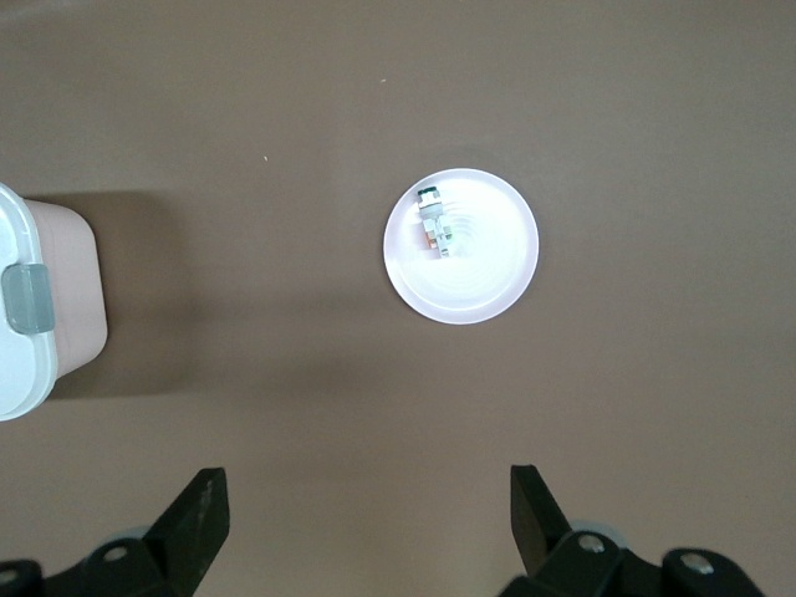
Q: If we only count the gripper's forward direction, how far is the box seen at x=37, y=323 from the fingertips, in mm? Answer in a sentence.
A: The along-axis distance from the fingertips to the box seen at x=37, y=323 works out to 288 millimetres.
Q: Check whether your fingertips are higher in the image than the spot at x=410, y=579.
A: Yes.
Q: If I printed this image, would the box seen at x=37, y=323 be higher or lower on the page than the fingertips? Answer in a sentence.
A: The box seen at x=37, y=323 is higher in the image.
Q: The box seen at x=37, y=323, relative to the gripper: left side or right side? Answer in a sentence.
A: Aligning the TCP with the box seen at x=37, y=323 requires a shift to the left.
